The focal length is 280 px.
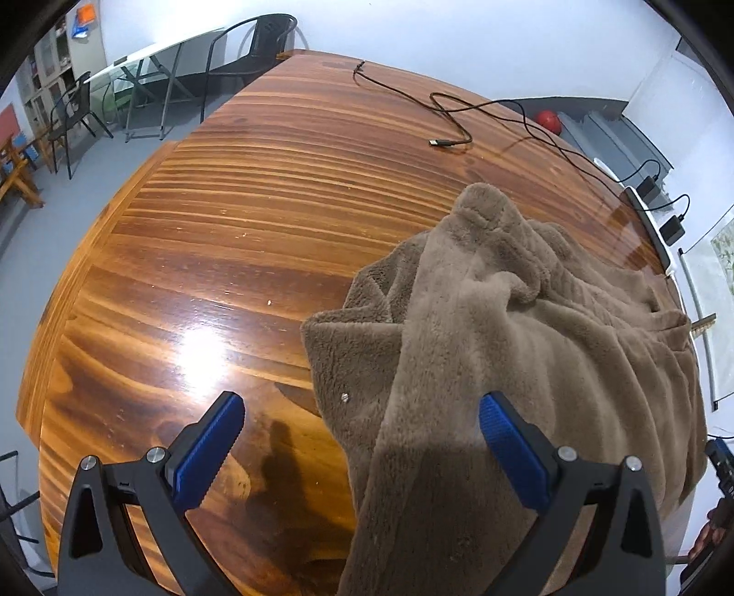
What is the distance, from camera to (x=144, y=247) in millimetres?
166

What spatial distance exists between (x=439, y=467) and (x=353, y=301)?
0.303 feet

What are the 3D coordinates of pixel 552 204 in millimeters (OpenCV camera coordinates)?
(239, -136, 276)

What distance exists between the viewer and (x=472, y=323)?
0.383ft

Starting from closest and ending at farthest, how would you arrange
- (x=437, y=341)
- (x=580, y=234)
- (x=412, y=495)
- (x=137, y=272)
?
(x=412, y=495)
(x=437, y=341)
(x=137, y=272)
(x=580, y=234)

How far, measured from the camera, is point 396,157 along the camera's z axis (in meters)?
0.25

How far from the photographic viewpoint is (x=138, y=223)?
17.3cm

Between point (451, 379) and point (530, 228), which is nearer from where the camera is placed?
point (451, 379)

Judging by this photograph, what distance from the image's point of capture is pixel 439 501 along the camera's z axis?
0.290 ft

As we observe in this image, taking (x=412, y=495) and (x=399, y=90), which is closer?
(x=412, y=495)

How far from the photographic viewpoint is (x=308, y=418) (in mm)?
143

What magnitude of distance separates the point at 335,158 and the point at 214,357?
0.20 meters

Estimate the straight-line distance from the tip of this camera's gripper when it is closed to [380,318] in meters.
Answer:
0.03

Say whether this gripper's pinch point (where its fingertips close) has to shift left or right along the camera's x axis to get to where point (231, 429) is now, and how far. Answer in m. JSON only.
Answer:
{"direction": "left", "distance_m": 0.050}

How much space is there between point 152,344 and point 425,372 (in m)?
0.16

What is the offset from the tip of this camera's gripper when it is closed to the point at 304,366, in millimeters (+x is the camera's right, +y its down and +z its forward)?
(-32, -5, 24)

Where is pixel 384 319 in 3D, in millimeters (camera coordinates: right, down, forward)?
(11, 3, 135)

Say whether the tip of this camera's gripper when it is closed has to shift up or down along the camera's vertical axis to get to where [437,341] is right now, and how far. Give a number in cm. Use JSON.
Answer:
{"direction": "up", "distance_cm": 2.3}

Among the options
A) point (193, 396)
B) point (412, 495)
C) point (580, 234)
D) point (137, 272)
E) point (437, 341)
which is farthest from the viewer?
point (580, 234)

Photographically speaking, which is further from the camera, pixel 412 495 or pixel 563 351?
pixel 563 351

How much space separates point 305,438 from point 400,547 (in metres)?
0.08

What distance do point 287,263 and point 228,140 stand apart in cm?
17.8

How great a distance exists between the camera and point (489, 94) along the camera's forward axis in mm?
1337

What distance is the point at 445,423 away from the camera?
98 millimetres

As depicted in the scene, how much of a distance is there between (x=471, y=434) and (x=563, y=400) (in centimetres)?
6.7

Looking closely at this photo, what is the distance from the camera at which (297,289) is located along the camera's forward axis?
17.2cm

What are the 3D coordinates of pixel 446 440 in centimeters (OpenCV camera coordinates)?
(3.2, 4.8, 9.7)
